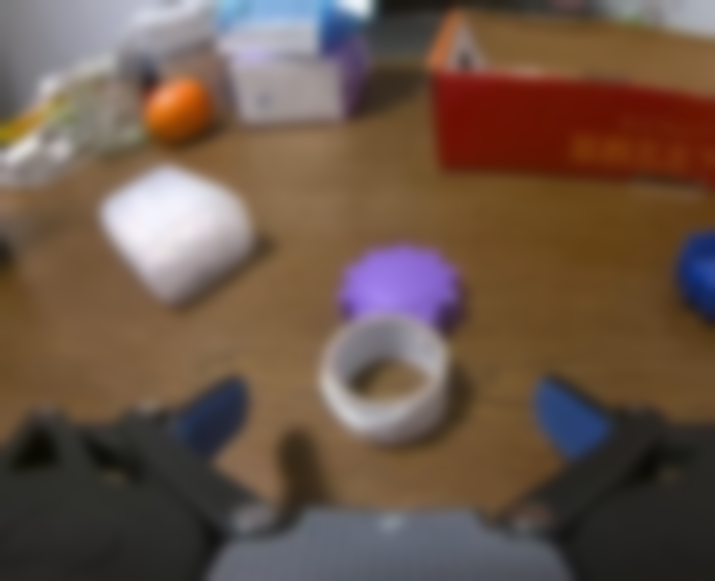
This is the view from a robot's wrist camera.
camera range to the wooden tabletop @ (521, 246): 23.8 centimetres
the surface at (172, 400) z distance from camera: 19.5 centimetres
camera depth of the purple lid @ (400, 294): 19.8 centimetres
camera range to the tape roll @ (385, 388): 18.7 centimetres
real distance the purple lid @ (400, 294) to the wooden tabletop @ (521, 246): 8.3 centimetres
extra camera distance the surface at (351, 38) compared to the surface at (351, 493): 23.5 centimetres
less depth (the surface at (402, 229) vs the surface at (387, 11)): the surface at (402, 229)
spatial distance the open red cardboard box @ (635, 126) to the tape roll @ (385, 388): 21.7 centimetres
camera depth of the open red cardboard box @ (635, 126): 23.9 centimetres
